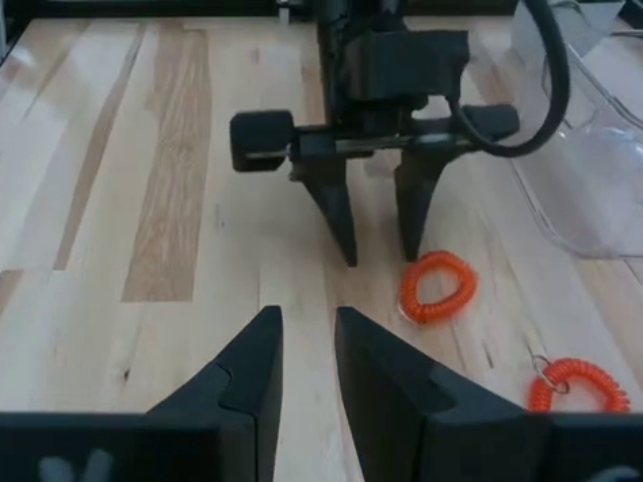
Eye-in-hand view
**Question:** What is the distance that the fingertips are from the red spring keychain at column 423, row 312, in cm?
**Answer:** That's about 18.5 cm.

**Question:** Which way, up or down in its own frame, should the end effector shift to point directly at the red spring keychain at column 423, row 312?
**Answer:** You'd move down.

